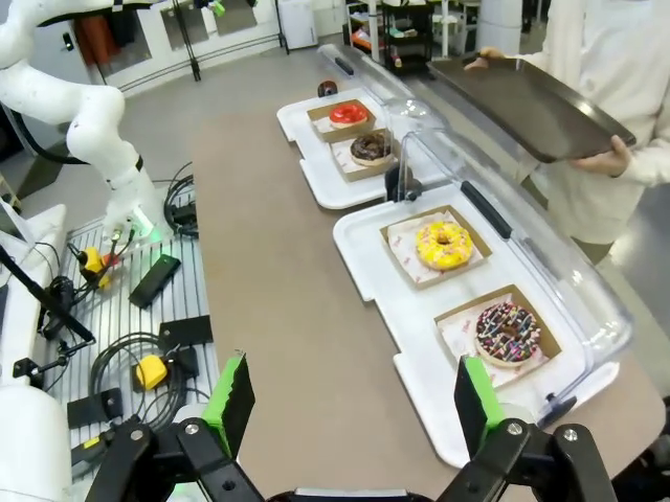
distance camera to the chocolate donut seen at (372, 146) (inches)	31.1
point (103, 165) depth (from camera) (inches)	30.0
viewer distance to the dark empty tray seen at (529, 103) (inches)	23.8
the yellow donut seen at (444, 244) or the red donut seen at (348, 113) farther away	red donut
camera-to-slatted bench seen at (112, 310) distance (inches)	31.8
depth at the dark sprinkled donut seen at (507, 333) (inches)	19.0
